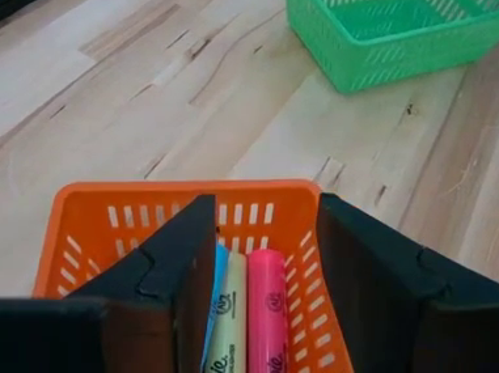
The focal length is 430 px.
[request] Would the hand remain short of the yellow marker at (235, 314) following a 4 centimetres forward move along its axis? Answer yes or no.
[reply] yes
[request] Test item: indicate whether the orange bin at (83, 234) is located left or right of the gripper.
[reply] left
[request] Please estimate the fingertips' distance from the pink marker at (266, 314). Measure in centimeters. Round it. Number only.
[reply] 9
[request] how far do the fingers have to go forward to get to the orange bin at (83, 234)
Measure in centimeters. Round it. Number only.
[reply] 6
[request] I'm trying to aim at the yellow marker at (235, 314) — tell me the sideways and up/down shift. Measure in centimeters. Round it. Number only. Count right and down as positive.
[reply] -1, +8
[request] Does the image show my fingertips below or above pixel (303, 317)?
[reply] above
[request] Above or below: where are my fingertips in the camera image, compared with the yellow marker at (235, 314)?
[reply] above
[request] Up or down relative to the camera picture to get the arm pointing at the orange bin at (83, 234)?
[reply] down
